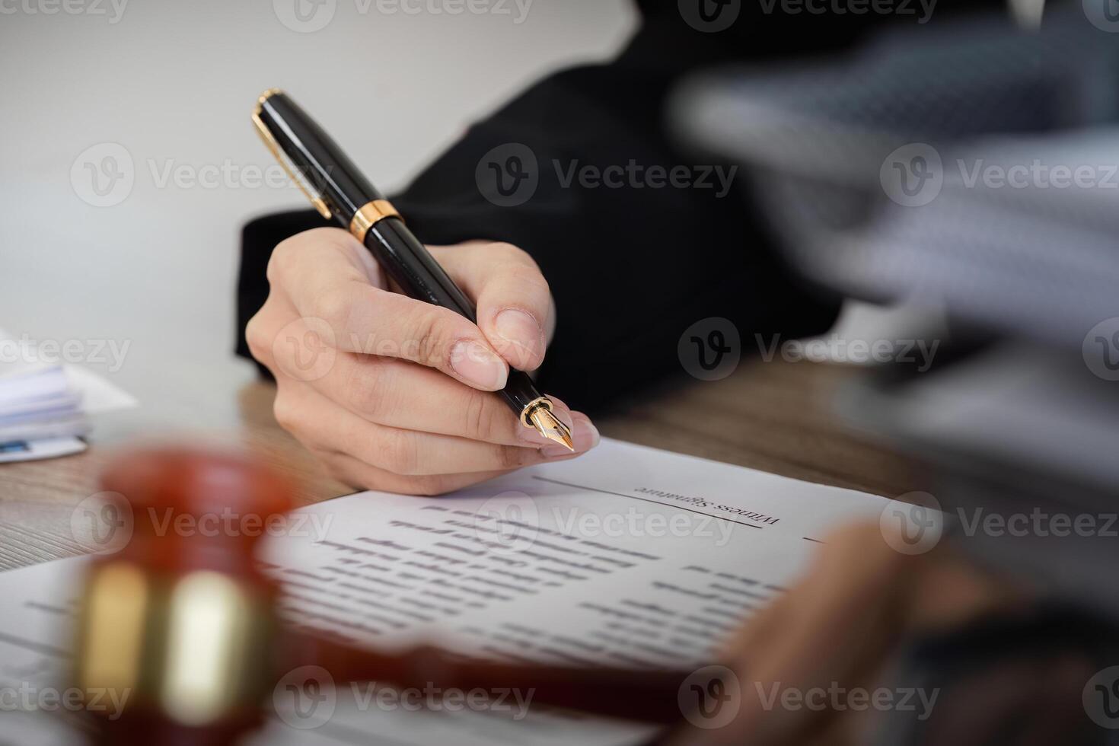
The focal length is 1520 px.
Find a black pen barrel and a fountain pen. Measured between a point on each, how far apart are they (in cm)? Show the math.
Black pen barrel: at (435, 288), depth ≈ 40.7 cm
Fountain pen: at (380, 233), depth ≈ 41.7 cm
Difference in the image plane ≈ 2.2 cm
Depth difference = 41.7 - 40.7 = 1.0 cm
Distance = √(difference in the image plane² + depth difference²) = √(2.2² + 1.0²) = 2.4 cm
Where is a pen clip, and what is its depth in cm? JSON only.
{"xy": [285, 157], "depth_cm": 45.1}
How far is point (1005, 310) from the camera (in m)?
0.36
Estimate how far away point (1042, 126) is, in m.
0.49
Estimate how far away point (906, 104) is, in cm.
46.3
